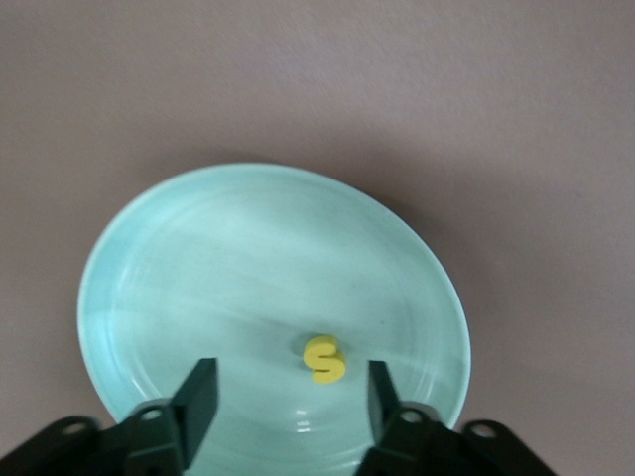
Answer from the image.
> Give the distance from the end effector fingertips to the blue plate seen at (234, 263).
6.9 cm, roughly.
